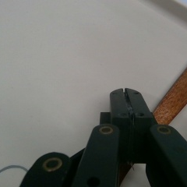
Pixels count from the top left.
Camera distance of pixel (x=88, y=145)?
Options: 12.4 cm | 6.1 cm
6.1 cm
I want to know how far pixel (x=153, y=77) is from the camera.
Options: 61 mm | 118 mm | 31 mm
118 mm
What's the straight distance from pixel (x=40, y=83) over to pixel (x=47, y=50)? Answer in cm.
2.8 cm
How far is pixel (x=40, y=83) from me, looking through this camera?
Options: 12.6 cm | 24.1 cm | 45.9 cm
12.6 cm
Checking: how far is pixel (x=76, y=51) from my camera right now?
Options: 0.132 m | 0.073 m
0.132 m
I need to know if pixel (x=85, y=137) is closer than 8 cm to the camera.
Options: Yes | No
No
